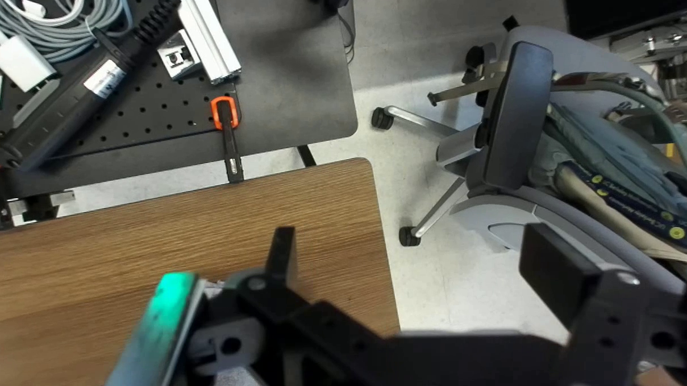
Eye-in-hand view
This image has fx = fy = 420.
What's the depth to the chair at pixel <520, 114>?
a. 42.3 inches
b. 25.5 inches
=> b
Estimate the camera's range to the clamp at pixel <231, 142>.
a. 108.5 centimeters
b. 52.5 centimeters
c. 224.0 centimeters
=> b
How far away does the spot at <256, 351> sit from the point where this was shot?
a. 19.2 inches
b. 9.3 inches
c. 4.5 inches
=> c
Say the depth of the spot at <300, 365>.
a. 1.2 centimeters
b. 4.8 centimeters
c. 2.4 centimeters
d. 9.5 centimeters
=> d
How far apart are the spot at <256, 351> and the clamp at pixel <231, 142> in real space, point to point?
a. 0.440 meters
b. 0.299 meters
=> a
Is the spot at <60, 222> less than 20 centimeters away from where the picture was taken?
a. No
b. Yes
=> a
